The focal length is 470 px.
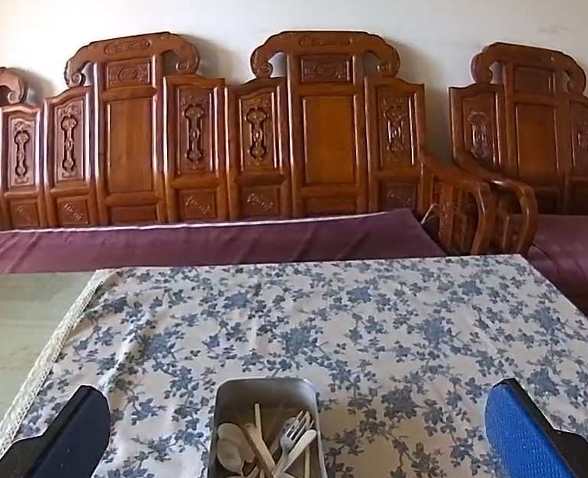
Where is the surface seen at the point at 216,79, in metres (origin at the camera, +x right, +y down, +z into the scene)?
(-0.274, -0.567, 1.590)

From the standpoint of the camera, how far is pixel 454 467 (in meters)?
0.489

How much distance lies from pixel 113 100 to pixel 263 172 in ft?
2.047

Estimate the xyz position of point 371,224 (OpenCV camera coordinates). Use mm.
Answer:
(258, -50, 1545)

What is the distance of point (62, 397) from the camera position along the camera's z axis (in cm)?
60.9

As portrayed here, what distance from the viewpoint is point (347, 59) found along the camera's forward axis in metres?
1.580

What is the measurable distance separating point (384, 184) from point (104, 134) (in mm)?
1042

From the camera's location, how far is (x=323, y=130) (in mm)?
1618

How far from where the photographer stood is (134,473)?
1.598 ft

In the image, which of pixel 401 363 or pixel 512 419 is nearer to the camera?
pixel 512 419

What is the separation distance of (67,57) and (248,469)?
1666mm

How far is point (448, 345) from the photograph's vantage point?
72.6cm

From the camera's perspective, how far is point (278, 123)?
1614 millimetres

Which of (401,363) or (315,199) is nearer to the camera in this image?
(401,363)

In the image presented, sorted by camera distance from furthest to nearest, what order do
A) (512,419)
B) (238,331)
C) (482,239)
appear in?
(482,239) > (238,331) > (512,419)

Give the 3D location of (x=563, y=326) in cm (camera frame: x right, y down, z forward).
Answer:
(49.7, 15.8, 75.4)

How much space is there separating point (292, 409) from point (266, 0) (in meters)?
1.446

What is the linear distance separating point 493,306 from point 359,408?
387 millimetres

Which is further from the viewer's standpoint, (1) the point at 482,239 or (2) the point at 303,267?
(1) the point at 482,239

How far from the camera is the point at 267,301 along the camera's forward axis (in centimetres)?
87.3

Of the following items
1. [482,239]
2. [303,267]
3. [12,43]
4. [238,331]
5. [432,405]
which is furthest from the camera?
[12,43]

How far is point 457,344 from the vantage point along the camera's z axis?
72.6 centimetres

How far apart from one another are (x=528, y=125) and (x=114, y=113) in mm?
1566
